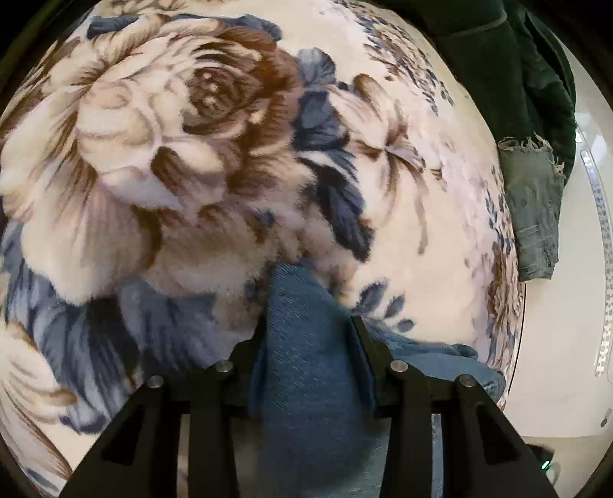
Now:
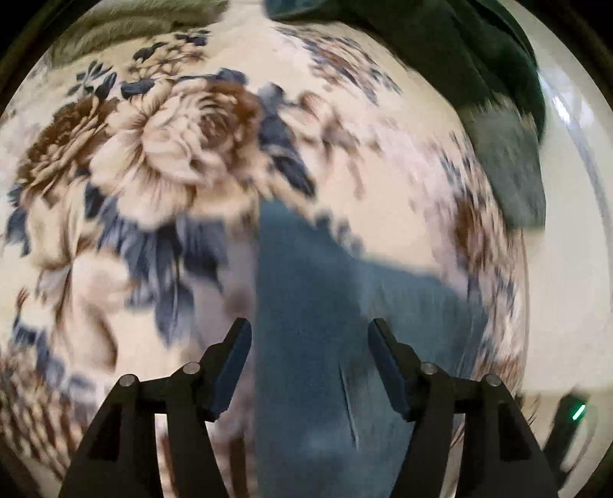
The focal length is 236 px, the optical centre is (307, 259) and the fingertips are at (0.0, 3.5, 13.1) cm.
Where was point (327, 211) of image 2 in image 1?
[384, 275]
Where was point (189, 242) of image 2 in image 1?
[148, 334]
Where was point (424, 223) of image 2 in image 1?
[472, 284]
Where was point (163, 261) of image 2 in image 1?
[103, 365]
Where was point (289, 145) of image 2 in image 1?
[339, 149]
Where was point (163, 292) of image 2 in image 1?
[113, 414]
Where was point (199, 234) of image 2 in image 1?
[167, 320]
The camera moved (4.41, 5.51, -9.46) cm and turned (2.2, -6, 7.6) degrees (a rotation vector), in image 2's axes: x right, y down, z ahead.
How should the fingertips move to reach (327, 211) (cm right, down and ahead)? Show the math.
Same point in image 1: (384, 275)
Lens distortion: small
Without the rotation = (384, 275) rotated by (-2.2, 6, -7.6) degrees = (415, 272)
Disparity in x = 415 - 327 = 88 px
Pixels from centre = 415 - 307 = 108 px
Depth = (focal length · move right - pixels from centre · move ahead) / disparity = (236 · 4.41 - 108 · (-9.46)) / 88 = (1040.76 - (-1021.68)) / 88 = 2062.44 / 88 = 23.4 cm
Right of the camera = (x - centre x) · depth / focal length = (327 - 307) · 23.4 / 236 = 2.0 cm
Down from the camera = (y - centre y) · depth / focal length = (211 - 259) · 23.4 / 236 = -4.8 cm
Offset = (right, down, depth) - fingertips = (2.0, -4.8, 23.4) - (0.0, 3.5, 13.1) = (2.0, -8.3, 10.3) cm
Between the fingers? no
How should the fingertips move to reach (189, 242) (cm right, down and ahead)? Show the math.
Same point in image 1: (148, 334)
Lens distortion: too large to triangulate
Depth by eye ≈ 17.3 cm
Right of the camera ≈ -9.6 cm
Down from the camera ≈ -1.4 cm
Offset = (right, down, depth) - fingertips = (-9.6, -1.4, 17.3) - (0.0, 3.5, 13.1) = (-9.6, -4.9, 4.2) cm
Between the fingers? no
